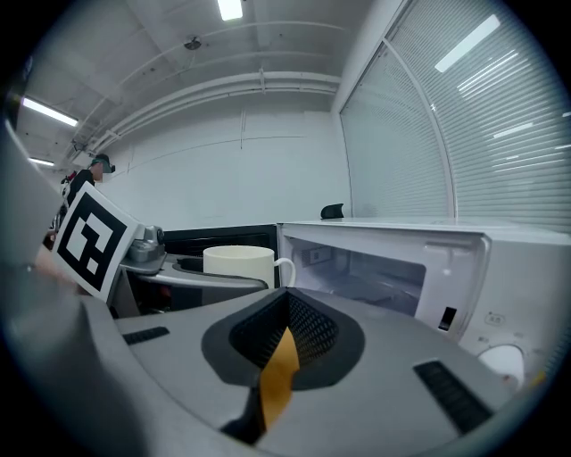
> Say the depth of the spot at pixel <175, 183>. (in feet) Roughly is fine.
6 feet
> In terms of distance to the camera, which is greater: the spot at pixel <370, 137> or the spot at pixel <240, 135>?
The spot at pixel <240, 135>
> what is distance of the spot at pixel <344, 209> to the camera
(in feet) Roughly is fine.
6 feet
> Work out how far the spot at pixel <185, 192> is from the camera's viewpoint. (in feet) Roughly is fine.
6 feet
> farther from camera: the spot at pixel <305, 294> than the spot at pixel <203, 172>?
No
